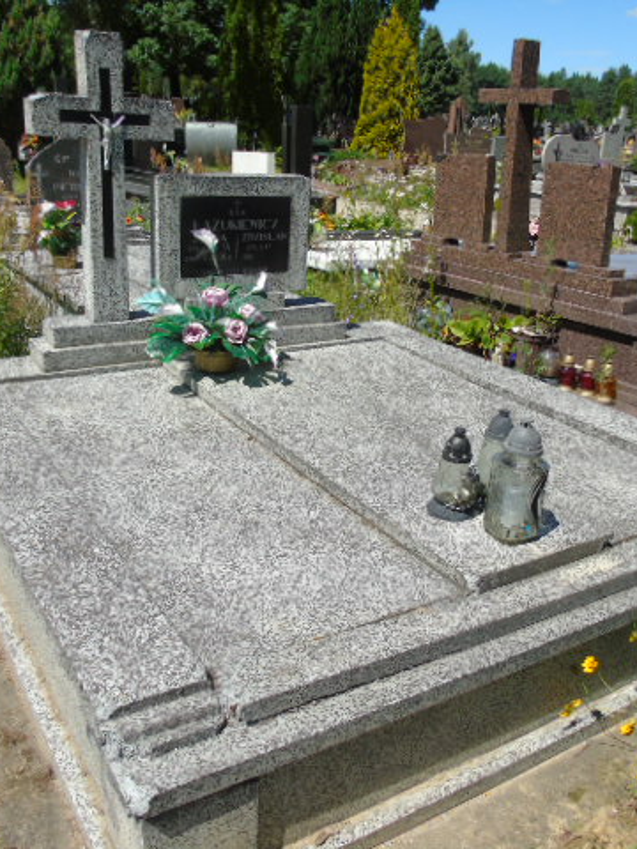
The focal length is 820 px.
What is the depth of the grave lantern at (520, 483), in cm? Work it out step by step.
Endpoints: (522, 422), (512, 545)
Real size ≈ 30.9 cm
Size in the image = √((522 − 512)² + (545 − 422)²) = 123 px
Distance from the camera = focal length × real size ÷ size in the image = 820 × 30.9 ÷ 123 = 206.0 cm
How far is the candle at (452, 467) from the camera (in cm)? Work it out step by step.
Endpoints: (465, 427), (445, 520)
Real size ≈ 25.4 cm
Size in the image = √((465 − 445)² + (520 − 427)²) = 95 px
Distance from the camera = focal length × real size ÷ size in the image = 820 × 25.4 ÷ 95 = 219.2 cm
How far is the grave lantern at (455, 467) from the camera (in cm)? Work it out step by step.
Endpoints: (465, 427), (445, 520)
Real size ≈ 25.4 cm
Size in the image = √((465 − 445)² + (520 − 427)²) = 95 px
Distance from the camera = focal length × real size ÷ size in the image = 820 × 25.4 ÷ 95 = 219.2 cm
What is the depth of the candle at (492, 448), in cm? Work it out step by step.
Endpoints: (508, 409), (478, 474)
Real size ≈ 19.7 cm
Size in the image = √((508 − 478)² + (474 − 409)²) = 72 px
Distance from the camera = focal length × real size ÷ size in the image = 820 × 19.7 ÷ 72 = 224.4 cm
